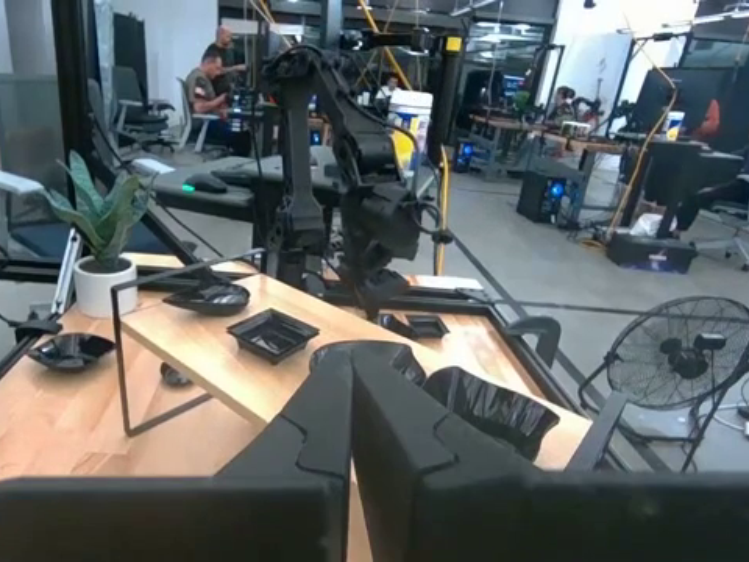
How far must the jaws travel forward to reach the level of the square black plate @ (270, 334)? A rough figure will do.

Roughly 12 inches.

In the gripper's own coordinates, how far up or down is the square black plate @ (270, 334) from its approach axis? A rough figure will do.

6 inches down.

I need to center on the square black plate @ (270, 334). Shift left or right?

Left.

